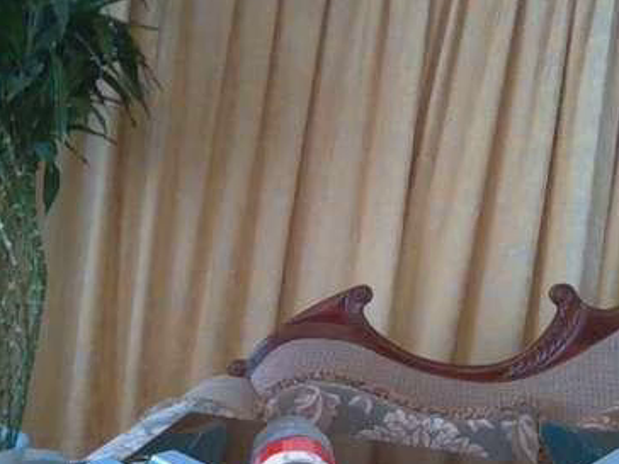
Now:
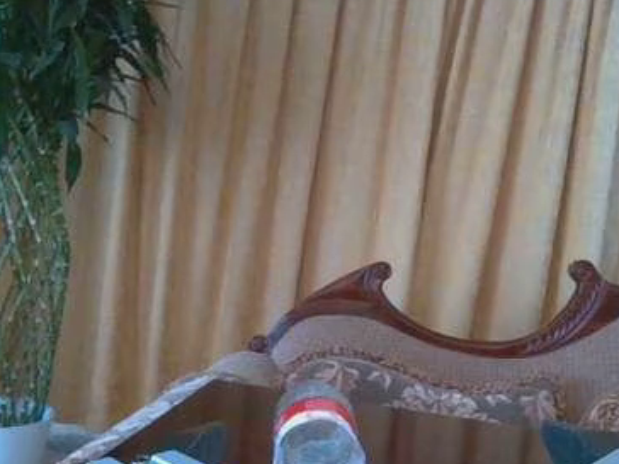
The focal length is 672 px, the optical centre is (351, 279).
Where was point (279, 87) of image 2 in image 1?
[261, 110]
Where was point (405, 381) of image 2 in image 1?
[386, 406]
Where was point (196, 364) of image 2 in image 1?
[175, 389]
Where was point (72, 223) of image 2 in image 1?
[49, 245]
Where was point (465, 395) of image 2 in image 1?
[446, 420]
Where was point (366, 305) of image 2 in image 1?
[347, 328]
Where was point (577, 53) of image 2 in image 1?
[556, 79]
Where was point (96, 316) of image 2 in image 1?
[72, 340]
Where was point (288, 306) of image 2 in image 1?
[268, 330]
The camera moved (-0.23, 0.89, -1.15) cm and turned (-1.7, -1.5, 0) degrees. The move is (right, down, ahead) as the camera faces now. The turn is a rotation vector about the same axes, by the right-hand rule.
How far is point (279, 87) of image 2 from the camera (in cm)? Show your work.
In image 1: (261, 110)
Lens distortion: small
Corrected for the turn = (261, 110) rotated by (1.7, 1.5, 0) degrees = (278, 89)
Disparity in y = 89 - 87 = 2 px, too small to triangulate
Depth by eye ≈ 240.2 cm
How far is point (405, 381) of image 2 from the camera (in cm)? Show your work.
In image 1: (386, 406)
Lens distortion: small
Corrected for the turn = (386, 406) rotated by (1.7, 1.5, 0) degrees = (403, 386)
Disparity in y = 386 - 381 = 5 px, too small to triangulate
Depth by eye ≈ 165.6 cm
